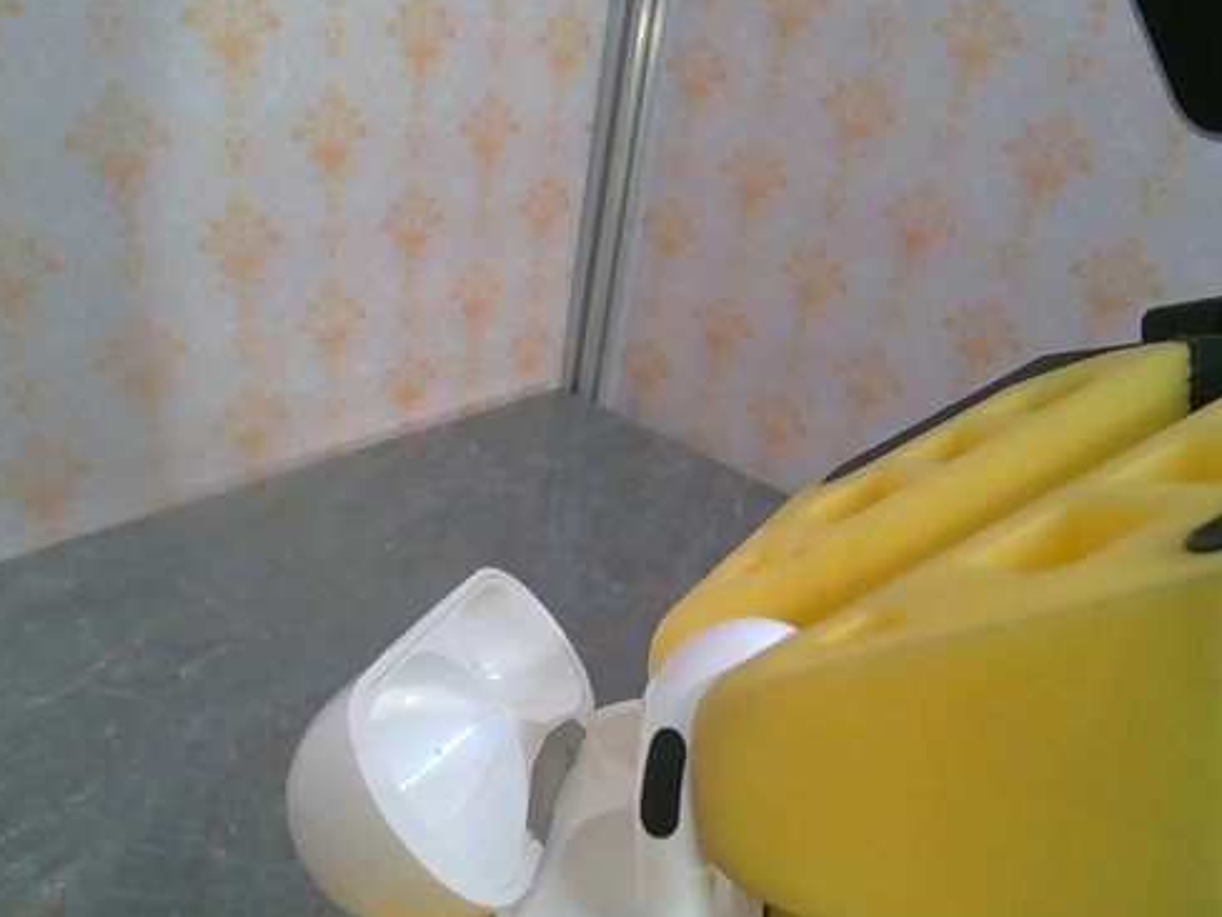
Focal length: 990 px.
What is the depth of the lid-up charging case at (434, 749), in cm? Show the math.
Actual size ≈ 2.1 cm
Edges: (365, 672), (538, 864)
Size in pixels = sqrt((538 - 365)^2 + (864 - 672)^2) = 258 px
Distance from the camera = focal length * actual size / size in pixels = 990 * 2.1 / 258 = 8.1 cm
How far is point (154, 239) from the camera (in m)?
0.57
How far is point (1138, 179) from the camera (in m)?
0.62
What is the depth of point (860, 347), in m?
0.77
